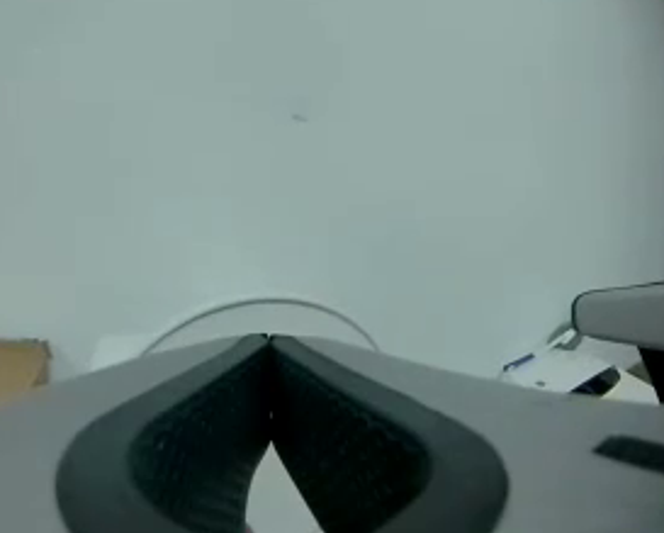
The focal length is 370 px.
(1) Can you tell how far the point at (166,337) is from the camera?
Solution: Approx. 356 mm.
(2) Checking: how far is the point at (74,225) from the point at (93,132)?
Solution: Approx. 143 mm.
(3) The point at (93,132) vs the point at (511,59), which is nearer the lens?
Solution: The point at (93,132).
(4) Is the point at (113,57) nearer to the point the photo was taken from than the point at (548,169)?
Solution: Yes.
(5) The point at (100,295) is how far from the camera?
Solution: Approx. 510 mm.
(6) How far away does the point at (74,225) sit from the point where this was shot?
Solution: Approx. 463 mm.
